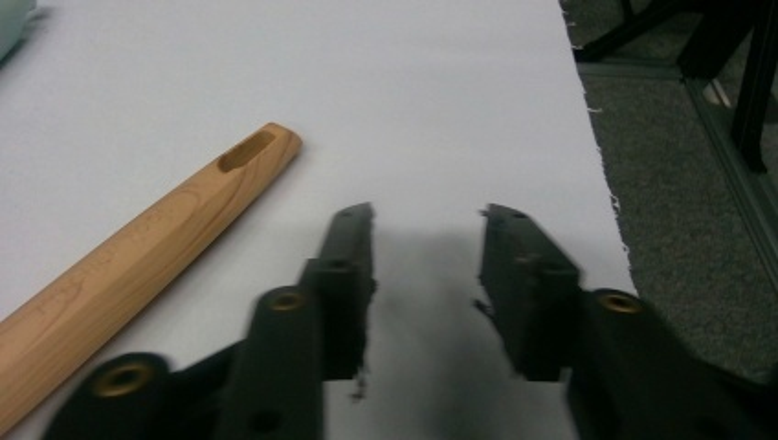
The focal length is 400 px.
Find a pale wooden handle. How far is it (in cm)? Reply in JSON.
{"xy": [57, 329], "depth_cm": 9.6}
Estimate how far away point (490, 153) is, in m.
0.15
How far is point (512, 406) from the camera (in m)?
0.10
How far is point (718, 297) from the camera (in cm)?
65.3
